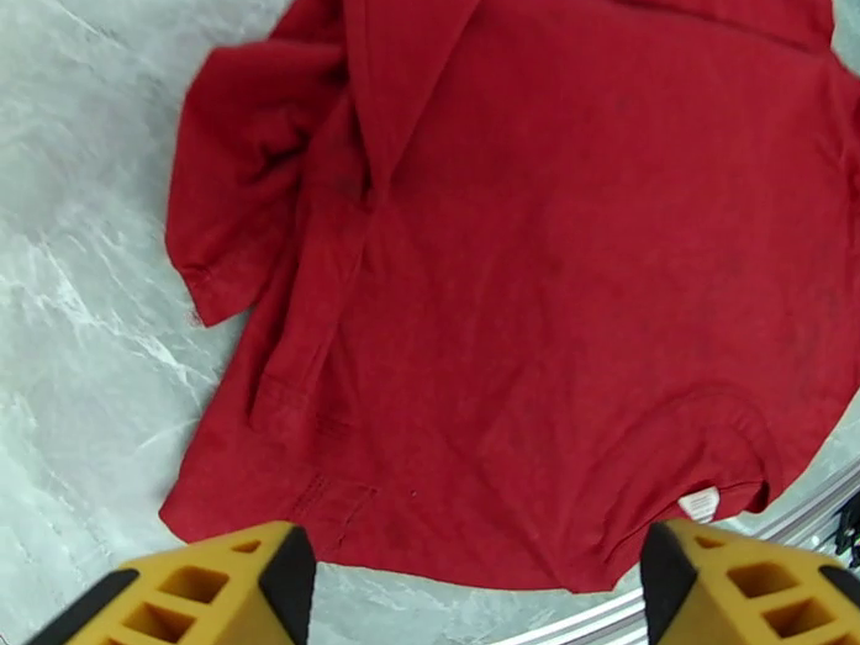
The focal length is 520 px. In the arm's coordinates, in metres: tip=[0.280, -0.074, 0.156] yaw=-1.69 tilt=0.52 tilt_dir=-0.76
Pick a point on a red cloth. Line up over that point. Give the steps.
Red cloth: pixel (547, 213)
Where the gripper would land: (375, 377)
Gap right in the image ≈ 0.083 m
Gap up in the image ≈ 0.076 m
Image right, in the arm's axes = (cos(yaw), sin(yaw)) = (cos(-1.69), sin(-1.69)) = (-0.119, -0.993)
Image up, in the arm's axes = (-sin(yaw), cos(yaw)) = (0.993, -0.119)
Move = gap right × image right + gap up × image up = 0.083 × (-0.119, -0.993) + 0.076 × (0.993, -0.119) = (0.066, -0.091) m
New position = tip + move = (0.280, -0.074) + (0.066, -0.091) = (0.346, -0.165) m
Length of the move = √(0.066² + (-0.091)²) = 0.112 m
Lined up before moving (within 0.02 m)? 0.112 ≥ 0.02, so no
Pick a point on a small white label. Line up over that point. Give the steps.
Small white label: pixel (701, 505)
Where the gripper would land: (375, 377)
Gap right in the image ≈ 0.214 m
Gap up in the image ≈ -0.110 m
Image right, in the arm's axes = (cos(yaw), sin(yaw)) = (cos(-1.69), sin(-1.69)) = (-0.119, -0.993)
Image up, in the arm's axes = (-sin(yaw), cos(yaw)) = (0.993, -0.119)
Move = gap right × image right + gap up × image up = 0.214 × (-0.119, -0.993) + (-0.110) × (0.993, -0.119) = (-0.135, -0.199) m
New position = tip + move = (0.280, -0.074) + (-0.135, -0.199) = (0.145, -0.273) m
Length of the move = √((-0.135)² + (-0.199)²) = 0.240 m
Lined up before moving (within 0.02 m)? 0.240 ≥ 0.02, so no
